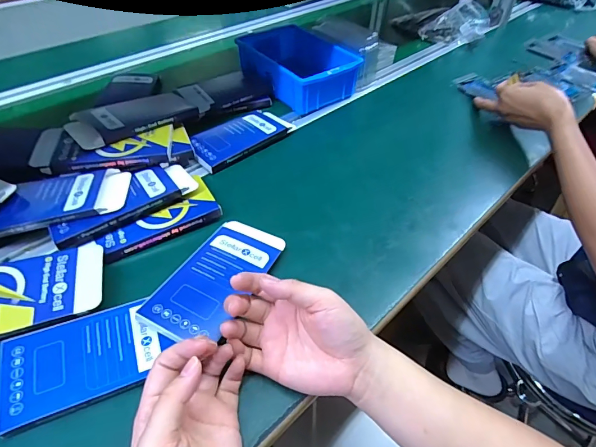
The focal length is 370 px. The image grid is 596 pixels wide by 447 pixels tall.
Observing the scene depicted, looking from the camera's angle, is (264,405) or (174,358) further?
(264,405)

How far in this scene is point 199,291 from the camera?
0.364 meters

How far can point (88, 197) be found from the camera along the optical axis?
41.4 centimetres

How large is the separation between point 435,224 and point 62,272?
0.410 m

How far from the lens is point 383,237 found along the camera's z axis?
0.441 metres

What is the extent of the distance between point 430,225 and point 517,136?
0.276 m

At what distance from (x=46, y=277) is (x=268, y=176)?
27.2 cm

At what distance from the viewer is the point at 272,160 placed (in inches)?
21.01

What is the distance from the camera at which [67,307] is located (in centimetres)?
34.9

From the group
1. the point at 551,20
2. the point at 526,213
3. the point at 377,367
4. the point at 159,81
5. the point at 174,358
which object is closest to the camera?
the point at 174,358

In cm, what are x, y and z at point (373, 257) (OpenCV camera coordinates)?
(8.7, 3.9, 42.2)

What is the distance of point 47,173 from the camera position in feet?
1.495

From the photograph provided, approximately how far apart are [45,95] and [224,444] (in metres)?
0.590

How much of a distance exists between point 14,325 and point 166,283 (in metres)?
0.128

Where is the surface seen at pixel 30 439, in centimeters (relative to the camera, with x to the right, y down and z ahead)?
(-20.7, 16.7, 30.1)

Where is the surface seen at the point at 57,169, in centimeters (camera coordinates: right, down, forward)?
(-28.3, -6.3, 45.7)

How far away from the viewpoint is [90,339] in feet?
1.110

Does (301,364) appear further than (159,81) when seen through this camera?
No

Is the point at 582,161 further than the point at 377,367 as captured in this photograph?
Yes

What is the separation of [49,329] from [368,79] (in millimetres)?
584

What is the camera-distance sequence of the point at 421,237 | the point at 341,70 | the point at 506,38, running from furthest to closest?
the point at 506,38
the point at 341,70
the point at 421,237

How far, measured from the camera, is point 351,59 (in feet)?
2.031

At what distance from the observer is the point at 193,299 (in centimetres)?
35.8
